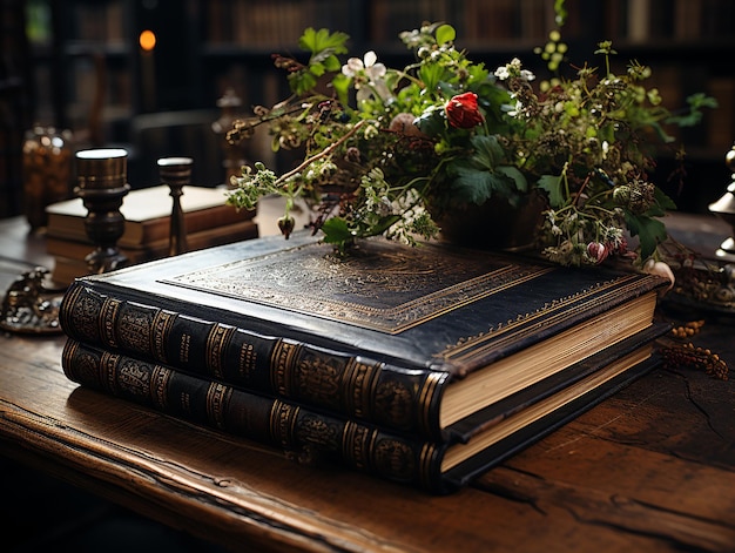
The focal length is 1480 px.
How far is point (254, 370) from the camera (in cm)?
96.3
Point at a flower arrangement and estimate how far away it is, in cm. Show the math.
Location: (466, 147)
Edges: (234, 126), (653, 161)
Size in the image = √((653 − 234)² + (161 − 126)²) = 420 px
Actual size ≈ 32.8 cm
Depth = focal length × actual size / size in the image = 1480 × 32.8 / 420 = 115.6 cm
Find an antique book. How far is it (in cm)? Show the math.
Location: (361, 322)
Edges: (60, 317), (647, 326)
Size in the image = √((647 − 60)² + (326 − 317)²) = 587 px
Actual size ≈ 39.8 cm
Depth = focal length × actual size / size in the image = 1480 × 39.8 / 587 = 100.3 cm
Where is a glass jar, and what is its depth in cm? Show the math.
Location: (46, 172)
Edges: (35, 229), (52, 127)
Size in the image = √((52 − 35)² + (229 − 127)²) = 103 px
Actual size ≈ 11.8 cm
Depth = focal length × actual size / size in the image = 1480 × 11.8 / 103 = 169.6 cm
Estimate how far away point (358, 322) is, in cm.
96.6
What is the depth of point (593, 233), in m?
1.100
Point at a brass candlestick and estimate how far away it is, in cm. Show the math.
Location: (103, 203)
Edges: (101, 148), (106, 271)
Size in the image = √((106 − 101)² + (271 − 148)²) = 123 px
Actual size ≈ 10.1 cm
Depth = focal length × actual size / size in the image = 1480 × 10.1 / 123 = 121.5 cm
